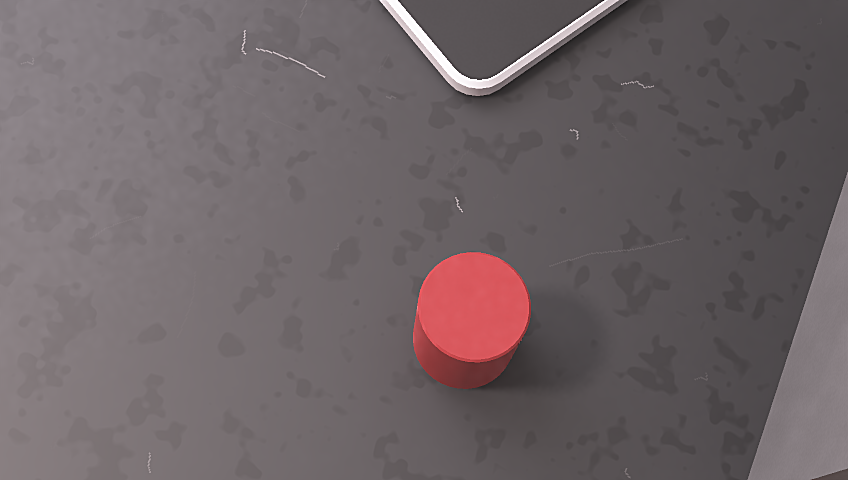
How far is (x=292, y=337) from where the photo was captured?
1.045 ft

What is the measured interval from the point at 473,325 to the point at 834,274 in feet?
0.33

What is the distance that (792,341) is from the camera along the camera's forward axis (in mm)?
324

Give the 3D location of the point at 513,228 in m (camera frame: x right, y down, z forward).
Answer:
(0.025, -0.003, 0.331)

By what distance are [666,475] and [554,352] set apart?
0.144 ft

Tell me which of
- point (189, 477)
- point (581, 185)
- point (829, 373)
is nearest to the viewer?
point (829, 373)

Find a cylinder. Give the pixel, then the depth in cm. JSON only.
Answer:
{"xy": [470, 319], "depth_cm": 28.5}

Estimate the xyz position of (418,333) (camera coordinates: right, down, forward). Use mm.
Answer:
(-1, 24, 297)

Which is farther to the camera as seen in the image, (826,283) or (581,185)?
(581,185)

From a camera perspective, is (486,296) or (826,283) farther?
(826,283)

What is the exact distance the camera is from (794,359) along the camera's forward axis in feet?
1.03

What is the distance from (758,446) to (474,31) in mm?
140

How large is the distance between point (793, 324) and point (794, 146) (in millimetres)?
54

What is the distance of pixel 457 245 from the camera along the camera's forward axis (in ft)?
1.08

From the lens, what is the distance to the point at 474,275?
0.946 feet

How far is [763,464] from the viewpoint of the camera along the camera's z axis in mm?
303

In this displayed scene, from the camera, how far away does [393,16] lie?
34.7 cm

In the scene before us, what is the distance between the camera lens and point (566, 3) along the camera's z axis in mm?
344
